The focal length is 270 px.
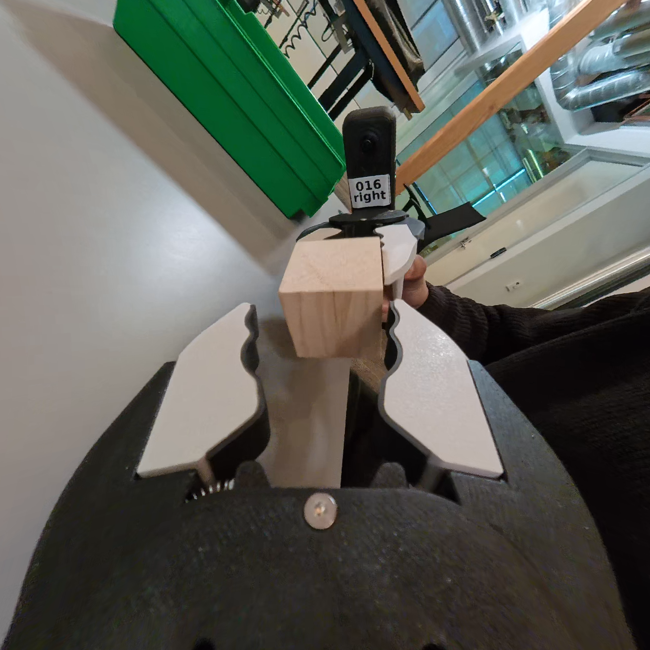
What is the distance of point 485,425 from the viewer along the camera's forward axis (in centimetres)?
6.9

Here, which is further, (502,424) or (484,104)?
(484,104)

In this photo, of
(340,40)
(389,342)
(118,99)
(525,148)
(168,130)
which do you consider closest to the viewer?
(389,342)

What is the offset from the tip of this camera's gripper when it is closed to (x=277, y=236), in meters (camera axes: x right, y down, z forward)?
(-0.058, -0.099, 0.190)

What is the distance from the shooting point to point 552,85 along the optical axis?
3055mm

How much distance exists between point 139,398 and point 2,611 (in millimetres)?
81

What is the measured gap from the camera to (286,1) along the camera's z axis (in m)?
3.959

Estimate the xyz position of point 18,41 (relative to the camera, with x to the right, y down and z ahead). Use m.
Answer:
(-0.218, -0.202, 0.194)

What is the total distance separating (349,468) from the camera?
0.270m

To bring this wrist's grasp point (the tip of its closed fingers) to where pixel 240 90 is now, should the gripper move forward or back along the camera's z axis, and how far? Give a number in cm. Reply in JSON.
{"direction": "forward", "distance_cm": 15.6}

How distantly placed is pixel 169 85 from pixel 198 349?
0.383 metres

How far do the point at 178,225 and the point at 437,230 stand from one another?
6.818 ft

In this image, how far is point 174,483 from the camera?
0.058m

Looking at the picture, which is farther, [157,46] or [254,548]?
[157,46]

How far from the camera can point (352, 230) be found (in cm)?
24.5

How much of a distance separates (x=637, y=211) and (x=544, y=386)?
335.8 centimetres

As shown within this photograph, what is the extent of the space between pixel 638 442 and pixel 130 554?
0.322 m

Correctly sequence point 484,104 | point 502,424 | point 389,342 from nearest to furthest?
point 502,424, point 389,342, point 484,104

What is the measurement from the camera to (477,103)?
222.0 centimetres

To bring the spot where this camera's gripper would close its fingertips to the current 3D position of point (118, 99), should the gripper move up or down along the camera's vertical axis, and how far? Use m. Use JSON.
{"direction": "up", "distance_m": 0.191}

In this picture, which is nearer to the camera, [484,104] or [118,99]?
[118,99]

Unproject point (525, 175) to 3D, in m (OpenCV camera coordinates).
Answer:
(3.269, -2.427, 4.437)

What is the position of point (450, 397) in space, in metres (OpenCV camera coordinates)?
(0.035, 0.020, 0.076)

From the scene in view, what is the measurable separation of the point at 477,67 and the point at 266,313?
5814 millimetres

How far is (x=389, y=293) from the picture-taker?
24.6 centimetres

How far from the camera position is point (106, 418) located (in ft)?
0.409

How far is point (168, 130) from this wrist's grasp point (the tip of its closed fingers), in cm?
27.7
